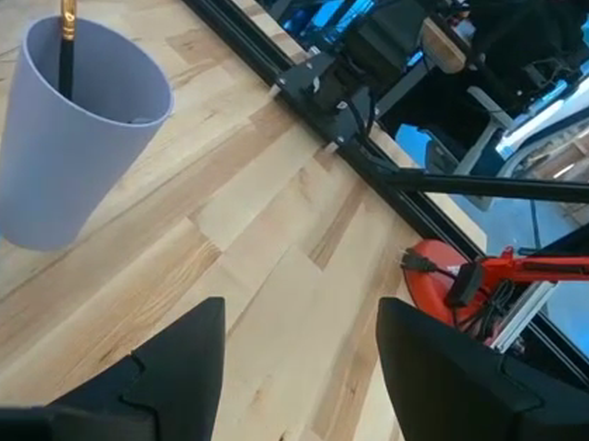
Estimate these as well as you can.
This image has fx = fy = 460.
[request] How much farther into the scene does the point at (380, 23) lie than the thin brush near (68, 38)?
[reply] It's 0.298 meters deeper.
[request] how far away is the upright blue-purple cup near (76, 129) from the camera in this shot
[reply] The upright blue-purple cup near (76, 129) sits about 0.209 meters away.
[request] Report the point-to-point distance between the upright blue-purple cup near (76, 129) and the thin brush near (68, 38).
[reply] ~0.060 meters
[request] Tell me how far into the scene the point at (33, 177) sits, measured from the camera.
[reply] I'd say 0.236 meters.
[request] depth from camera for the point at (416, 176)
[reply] Somewhere near 0.615 meters.
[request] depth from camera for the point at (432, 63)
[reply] Roughly 1.750 meters.
